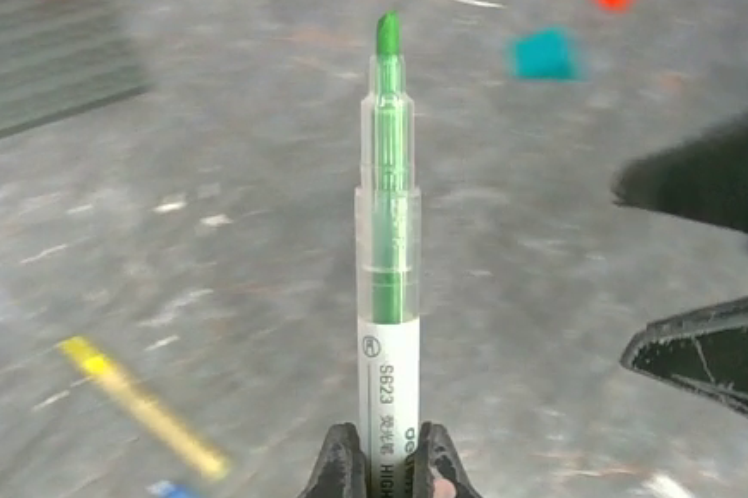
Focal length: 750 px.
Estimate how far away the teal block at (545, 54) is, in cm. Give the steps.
Physical size: about 4.0 cm
Edges: (513, 54), (575, 54)
Size in pixels = 575 - 513 = 62 px
Depth = focal length * physical size / size in pixels = 750 * 4.0 / 62 = 48.4 cm
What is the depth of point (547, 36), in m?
0.48
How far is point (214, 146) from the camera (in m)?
0.42
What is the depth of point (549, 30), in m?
0.48
